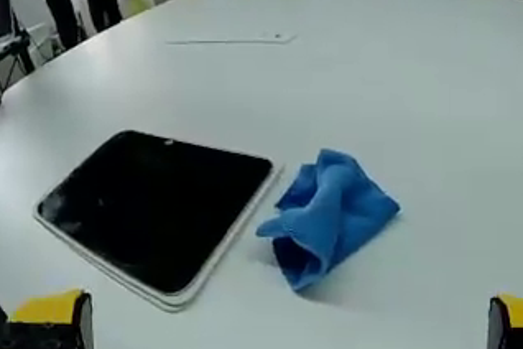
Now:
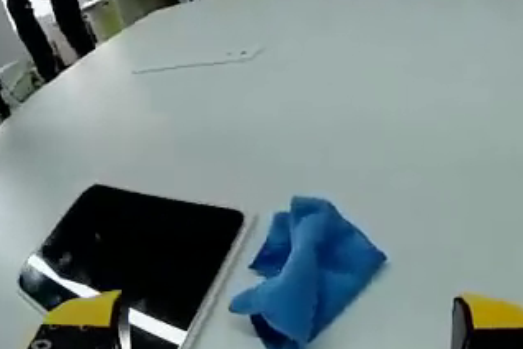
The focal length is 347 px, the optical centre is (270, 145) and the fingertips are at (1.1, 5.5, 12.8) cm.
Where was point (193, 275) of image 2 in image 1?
[217, 212]
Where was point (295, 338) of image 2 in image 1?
[320, 257]
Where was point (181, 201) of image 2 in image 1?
[213, 149]
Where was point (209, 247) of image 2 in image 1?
[236, 190]
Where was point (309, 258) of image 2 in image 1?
[335, 195]
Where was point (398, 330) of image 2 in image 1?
[408, 272]
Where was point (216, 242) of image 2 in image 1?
[243, 186]
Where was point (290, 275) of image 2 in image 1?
[317, 206]
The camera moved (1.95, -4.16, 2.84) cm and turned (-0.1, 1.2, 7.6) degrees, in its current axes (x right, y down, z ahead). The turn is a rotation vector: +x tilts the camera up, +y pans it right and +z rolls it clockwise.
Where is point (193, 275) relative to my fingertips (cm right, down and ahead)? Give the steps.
Same point in image 1: (217, 212)
Lens distortion: too large to triangulate
Depth ≈ 24.8 cm
Right of the camera ≈ -5.9 cm
Down from the camera ≈ 10.0 cm
From the fingertips = (right, down, depth) − fingertips = (-5.9, 10.0, 24.8) − (1.1, 5.5, 12.8) = (-7.0, 4.5, 12.0) cm
Between the fingers? no
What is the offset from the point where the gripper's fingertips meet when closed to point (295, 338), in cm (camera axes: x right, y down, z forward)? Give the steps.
Same point in image 1: (320, 257)
Lens distortion: too large to triangulate
Depth ≈ 16.5 cm
Right of the camera ≈ 1.3 cm
Down from the camera ≈ 10.4 cm
From the fingertips = (right, down, depth) − fingertips = (1.3, 10.4, 16.5) − (1.1, 5.5, 12.8) = (0.2, 4.9, 3.7) cm
Between the fingers? no
